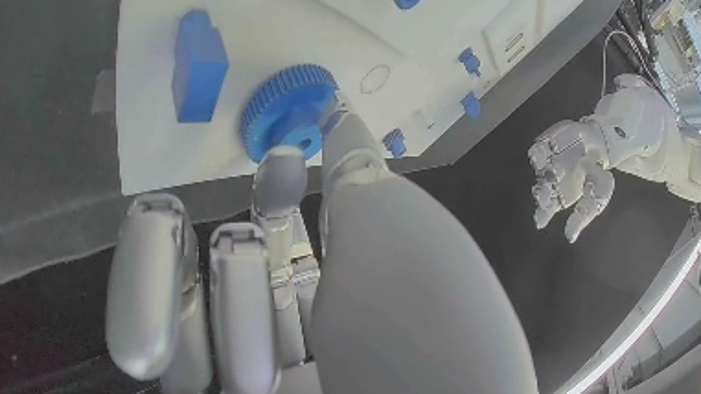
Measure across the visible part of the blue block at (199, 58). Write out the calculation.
Actual size ≈ 3.1 cm
Edge pixels: (199, 10), (199, 122)
Size in the image = 122 - 10 = 112 px
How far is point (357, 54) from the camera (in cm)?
13.0
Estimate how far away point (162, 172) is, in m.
0.114
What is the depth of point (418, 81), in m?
0.195
